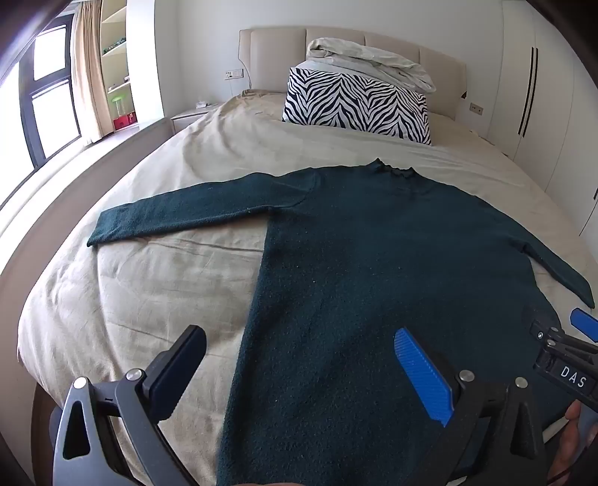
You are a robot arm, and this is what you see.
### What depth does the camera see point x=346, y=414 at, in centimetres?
Point x=346, y=414 has a depth from the camera of 15.8 centimetres.

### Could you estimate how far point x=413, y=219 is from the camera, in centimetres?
From the viewpoint of this photo, point x=413, y=219 is 34.0 centimetres away.

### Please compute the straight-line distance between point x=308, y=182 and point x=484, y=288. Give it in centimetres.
The segment joining point x=308, y=182 and point x=484, y=288 has a length of 34.7 centimetres.

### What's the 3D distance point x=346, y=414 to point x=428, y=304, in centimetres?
The distance separating point x=346, y=414 and point x=428, y=304 is roughly 15.3 centimetres.

